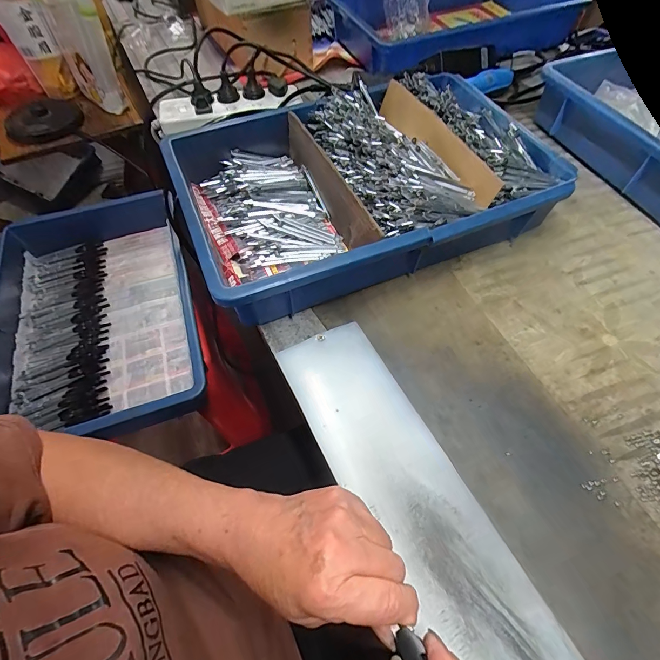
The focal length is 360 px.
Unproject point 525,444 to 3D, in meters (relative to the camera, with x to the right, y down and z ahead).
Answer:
(0.175, 0.103, 0.324)

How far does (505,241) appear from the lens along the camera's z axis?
1.479 feet

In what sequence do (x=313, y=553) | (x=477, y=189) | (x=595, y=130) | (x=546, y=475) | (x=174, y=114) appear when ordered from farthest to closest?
(x=174, y=114) > (x=595, y=130) > (x=477, y=189) > (x=546, y=475) > (x=313, y=553)

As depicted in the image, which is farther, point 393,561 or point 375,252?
point 375,252

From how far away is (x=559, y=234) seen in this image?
45.6 cm

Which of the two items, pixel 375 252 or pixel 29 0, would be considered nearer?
pixel 375 252

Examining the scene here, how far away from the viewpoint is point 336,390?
13.44 inches

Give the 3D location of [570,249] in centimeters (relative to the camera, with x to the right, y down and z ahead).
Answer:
(29.5, -9.9, 44.5)

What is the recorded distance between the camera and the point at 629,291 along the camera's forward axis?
40.9cm

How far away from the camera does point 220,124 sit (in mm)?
478

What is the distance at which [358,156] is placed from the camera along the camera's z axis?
1.430ft

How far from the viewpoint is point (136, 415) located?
0.435m

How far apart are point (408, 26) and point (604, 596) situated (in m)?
0.842

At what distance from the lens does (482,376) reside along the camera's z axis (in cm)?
36.1

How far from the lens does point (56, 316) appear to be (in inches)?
22.60

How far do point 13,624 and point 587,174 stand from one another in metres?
0.716

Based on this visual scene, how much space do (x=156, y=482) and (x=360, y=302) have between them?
25.6cm

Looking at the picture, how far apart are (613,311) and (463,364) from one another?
0.614ft

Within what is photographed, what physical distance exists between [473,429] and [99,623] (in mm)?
296

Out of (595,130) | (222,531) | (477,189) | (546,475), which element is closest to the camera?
(222,531)

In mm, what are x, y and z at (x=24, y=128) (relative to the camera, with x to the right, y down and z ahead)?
(-595, -393, 706)

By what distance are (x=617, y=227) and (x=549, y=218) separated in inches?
3.31
